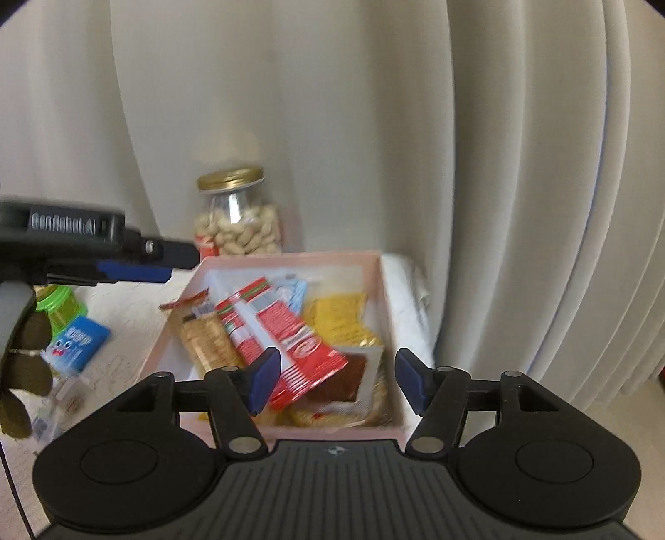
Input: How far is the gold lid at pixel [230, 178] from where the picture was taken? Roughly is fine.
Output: 34 cm.
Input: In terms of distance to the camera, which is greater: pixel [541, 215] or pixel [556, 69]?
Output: Pixel [541, 215].
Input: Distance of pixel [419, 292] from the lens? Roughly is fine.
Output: 39 cm.
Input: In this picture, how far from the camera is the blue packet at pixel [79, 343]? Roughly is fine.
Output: 28 cm.
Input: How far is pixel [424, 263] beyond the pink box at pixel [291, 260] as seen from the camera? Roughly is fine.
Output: 7 cm.
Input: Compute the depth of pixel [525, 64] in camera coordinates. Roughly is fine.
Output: 22 cm.
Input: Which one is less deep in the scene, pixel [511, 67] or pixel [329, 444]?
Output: Pixel [329, 444].
